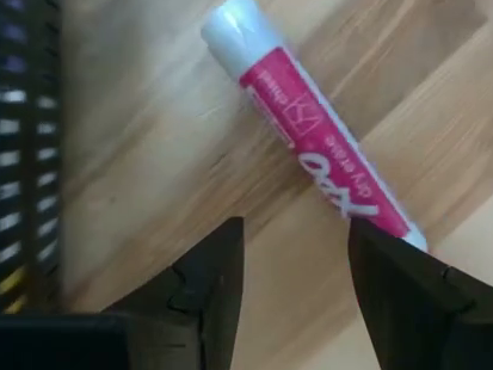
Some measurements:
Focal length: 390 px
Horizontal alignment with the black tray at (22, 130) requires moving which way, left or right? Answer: Confirmed: left.
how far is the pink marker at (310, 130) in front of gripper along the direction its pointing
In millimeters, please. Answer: The pink marker at (310, 130): 11 mm.
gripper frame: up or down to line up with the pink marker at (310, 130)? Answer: Go up.
